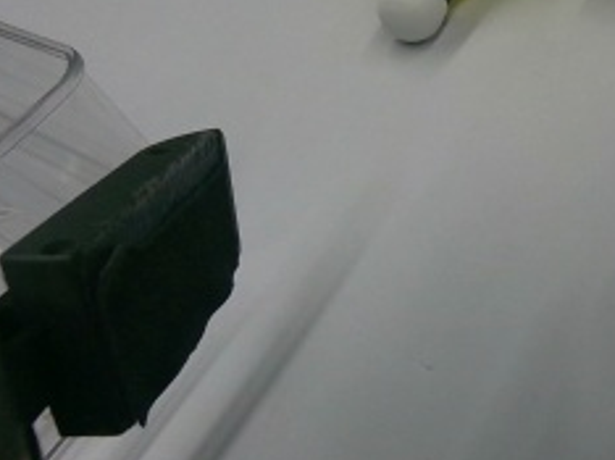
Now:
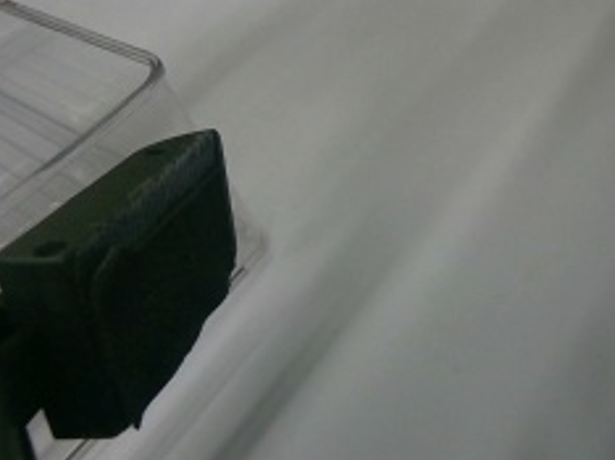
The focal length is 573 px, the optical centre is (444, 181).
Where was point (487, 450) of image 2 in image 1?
[463, 453]
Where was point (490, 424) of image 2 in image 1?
[466, 424]
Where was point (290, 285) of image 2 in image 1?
[255, 282]
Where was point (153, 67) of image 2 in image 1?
[70, 60]
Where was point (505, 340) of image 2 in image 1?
[481, 332]
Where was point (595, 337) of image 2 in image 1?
[576, 325]
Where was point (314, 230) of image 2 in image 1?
[279, 221]
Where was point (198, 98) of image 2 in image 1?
[157, 85]
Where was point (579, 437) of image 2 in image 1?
[560, 435]
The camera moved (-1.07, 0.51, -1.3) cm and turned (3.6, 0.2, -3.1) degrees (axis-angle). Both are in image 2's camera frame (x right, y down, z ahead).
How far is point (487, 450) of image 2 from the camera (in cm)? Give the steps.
Match in image 1: (463, 453)
Lens distortion: small
Corrected for the turn = (463, 453) rotated by (-3.6, -0.2, 3.1) degrees = (445, 499)
Parallax in y = 499 − 450 = 49 px
Pixels from centre = 499 − 181 = 318 px
Depth = (focal length × move down − pixels from centre × move ahead) ÷ parallax = (573 × 0.51 − 318 × (-1.3)) ÷ 49 = (292.23 − (-413.4)) ÷ 49 = 705.63 ÷ 49 = 14.4 cm
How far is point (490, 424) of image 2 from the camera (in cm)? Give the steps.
Match in image 1: (466, 424)
Lens distortion: small
Corrected for the turn = (466, 424) rotated by (-3.6, -0.2, 3.1) degrees = (450, 468)
Parallax in y = 468 − 424 = 44 px
Pixels from centre = 468 − 181 = 287 px
Depth = (focal length × move down − pixels from centre × move ahead) ÷ parallax = (573 × 0.51 − 287 × (-1.3)) ÷ 44 = (292.23 − (-373.1)) ÷ 44 = 665.33 ÷ 44 = 15.1 cm
